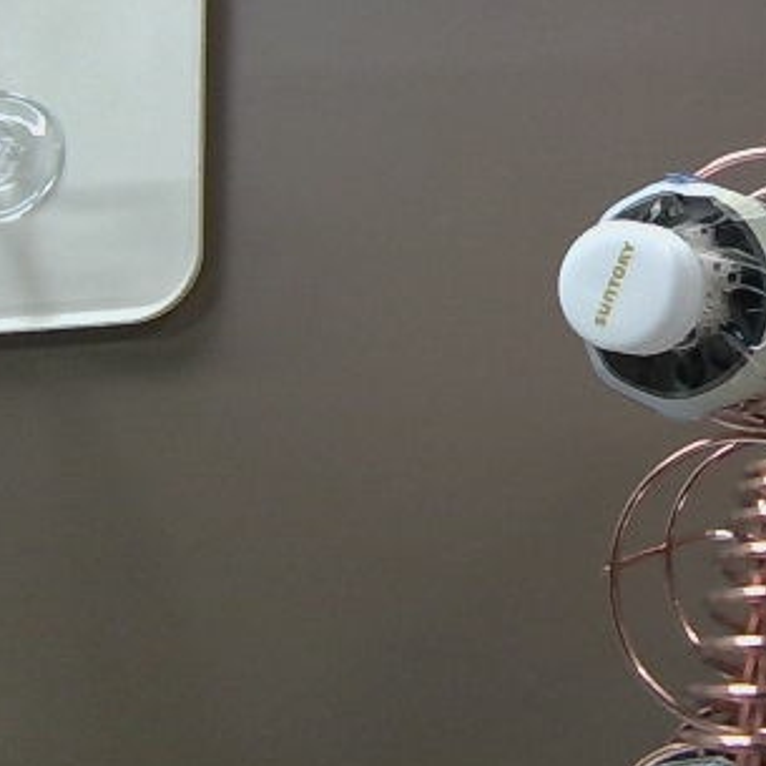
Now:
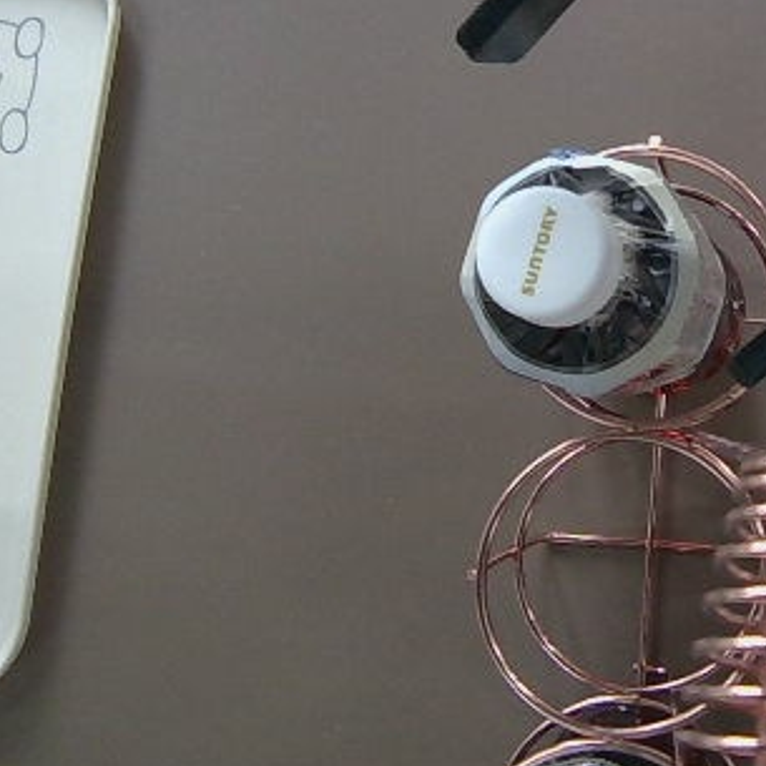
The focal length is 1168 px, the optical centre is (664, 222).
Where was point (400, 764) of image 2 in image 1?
[495, 317]
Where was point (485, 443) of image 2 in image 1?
[528, 86]
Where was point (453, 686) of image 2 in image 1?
[527, 258]
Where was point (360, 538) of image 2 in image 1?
[443, 165]
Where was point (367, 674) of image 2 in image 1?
[462, 258]
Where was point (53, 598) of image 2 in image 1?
[218, 237]
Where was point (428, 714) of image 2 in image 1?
[511, 280]
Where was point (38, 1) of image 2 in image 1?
out of view
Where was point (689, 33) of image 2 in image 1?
out of view
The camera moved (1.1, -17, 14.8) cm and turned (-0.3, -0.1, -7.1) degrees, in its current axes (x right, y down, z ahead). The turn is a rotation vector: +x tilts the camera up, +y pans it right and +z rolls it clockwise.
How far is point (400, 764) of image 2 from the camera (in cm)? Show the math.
Same point in image 1: (495, 317)
Lens distortion: small
Without the rotation = (495, 317) rotated by (0.3, 0.1, 7.1) degrees = (487, 289)
Parallax in y = 289 - 764 = -475 px
Pixels from centre = 289 - 222 = 67 px
Depth = (focal length * move down - pixels from centre * move ahead) / parallax = (1168 * (-17) - 67 * 14.8) / (-475) = (-19856 - 991.6) / (-475) = -20847.6 / (-475) = 43.9 cm
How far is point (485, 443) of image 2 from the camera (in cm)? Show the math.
Same point in image 1: (528, 86)
Lens distortion: small
Without the rotation = (528, 86) rotated by (0.3, 0.1, 7.1) degrees = (548, 64)
Parallax in y = 64 - 443 = -379 px
Pixels from centre = 64 - 222 = -158 px
Depth = (focal length * move down - pixels from centre * move ahead) / parallax = (1168 * (-17) - (-158) * 14.8) / (-379) = (-19856 - (-2338.4)) / (-379) = -17517.6 / (-379) = 46.2 cm
